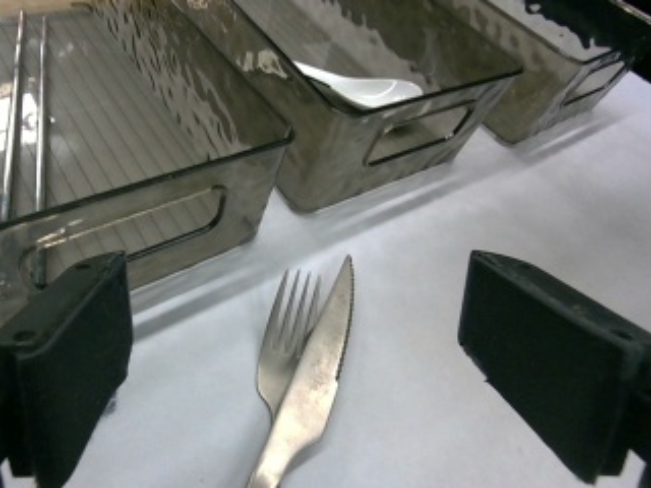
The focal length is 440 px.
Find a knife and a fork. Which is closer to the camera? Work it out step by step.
Knife: at (308, 401), depth: about 18.8 cm
Fork: at (289, 326), depth: about 21.9 cm
Compare the depths: 18.8 < 21.9
Closer to the camera: knife
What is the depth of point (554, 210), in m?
0.318
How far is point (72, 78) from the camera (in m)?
0.295
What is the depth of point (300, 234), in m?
0.257
